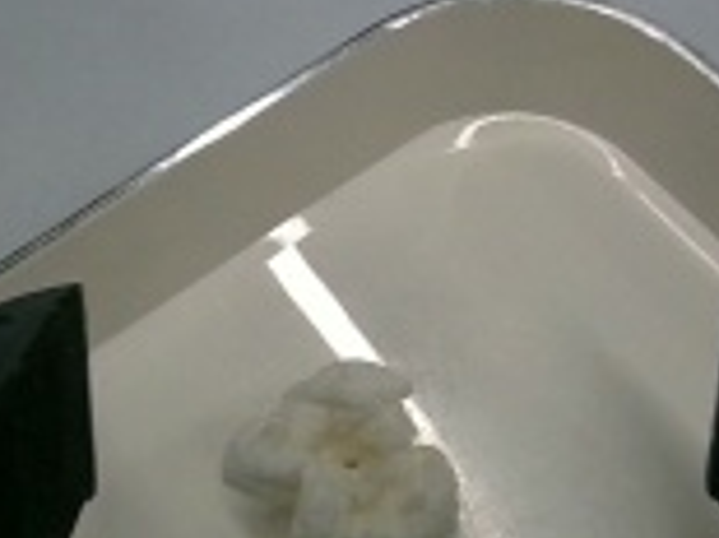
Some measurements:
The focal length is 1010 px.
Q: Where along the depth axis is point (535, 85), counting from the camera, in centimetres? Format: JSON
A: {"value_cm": 14.4}
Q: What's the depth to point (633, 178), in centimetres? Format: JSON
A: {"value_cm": 14.1}
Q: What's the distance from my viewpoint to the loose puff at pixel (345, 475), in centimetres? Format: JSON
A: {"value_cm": 11.2}
